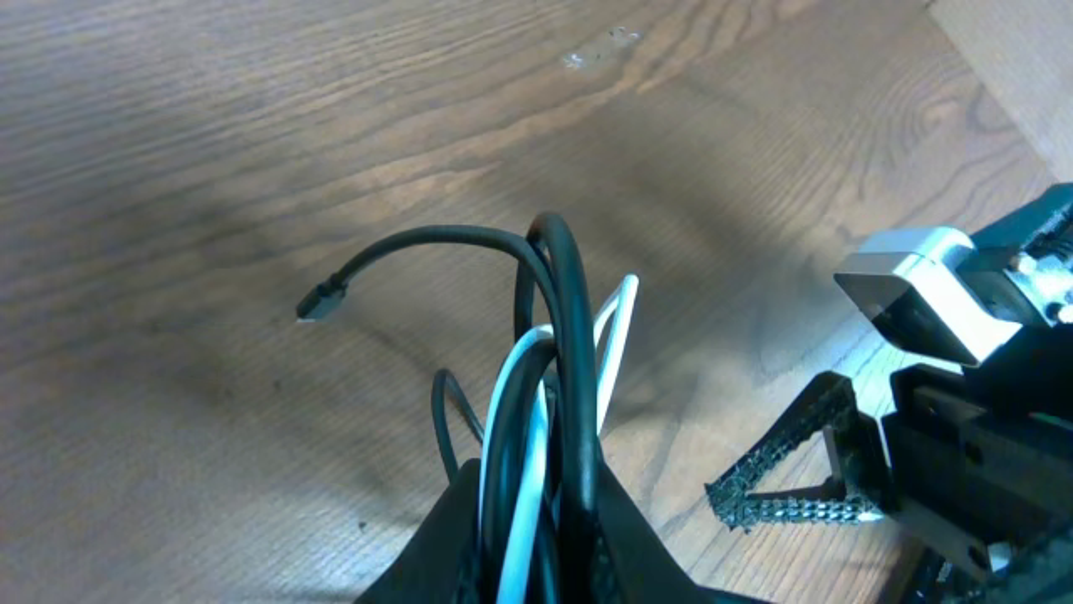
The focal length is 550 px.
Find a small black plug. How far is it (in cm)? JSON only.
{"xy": [322, 301], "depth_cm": 26.8}
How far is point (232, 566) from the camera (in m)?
0.23
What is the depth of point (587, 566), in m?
0.07
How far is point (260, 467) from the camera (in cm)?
24.1
